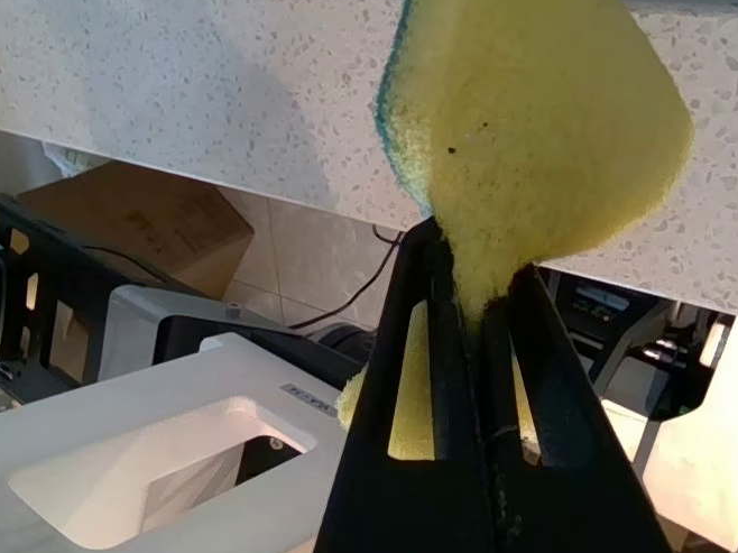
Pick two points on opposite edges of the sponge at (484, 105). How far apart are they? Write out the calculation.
Actual size: about 5.2 cm
Edges: (393, 164), (629, 12)
Size in pixels = sqrt((629 - 393)^2 + (164 - 12)^2) = 281 px
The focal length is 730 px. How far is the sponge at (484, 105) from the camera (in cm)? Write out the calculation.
Distance = focal length * actual size / size in pixels = 730 * 5.2 / 281 = 13.5 cm
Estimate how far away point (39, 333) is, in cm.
57.0
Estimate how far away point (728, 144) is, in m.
0.226
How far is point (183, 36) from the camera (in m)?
0.349
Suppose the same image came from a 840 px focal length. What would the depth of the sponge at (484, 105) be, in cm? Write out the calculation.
Distance = focal length * actual size / size in pixels = 840 * 5.2 / 281 = 15.5 cm
